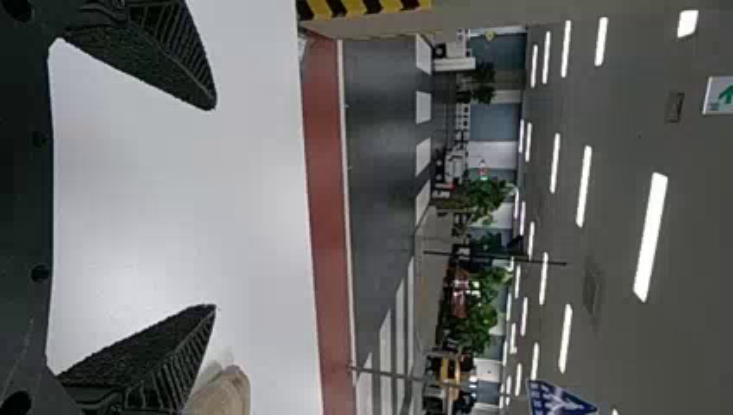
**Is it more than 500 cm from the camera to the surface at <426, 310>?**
yep

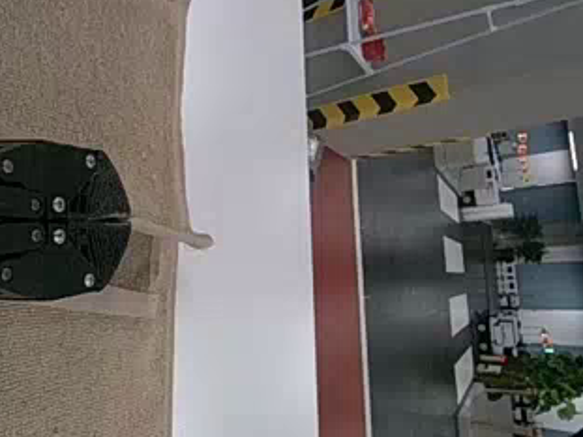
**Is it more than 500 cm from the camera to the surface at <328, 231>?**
nope

